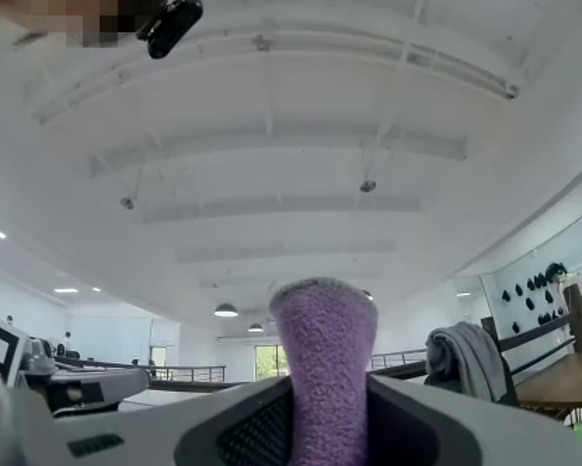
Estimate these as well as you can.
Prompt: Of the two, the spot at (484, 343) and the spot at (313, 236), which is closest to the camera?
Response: It looks like the spot at (484, 343) is nearer.

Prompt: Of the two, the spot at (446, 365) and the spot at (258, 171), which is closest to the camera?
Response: It looks like the spot at (446, 365) is nearer.

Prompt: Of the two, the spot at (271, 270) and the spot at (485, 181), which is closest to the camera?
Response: It looks like the spot at (485, 181) is nearer.

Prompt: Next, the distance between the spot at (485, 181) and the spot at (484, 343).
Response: About 2.76 m.

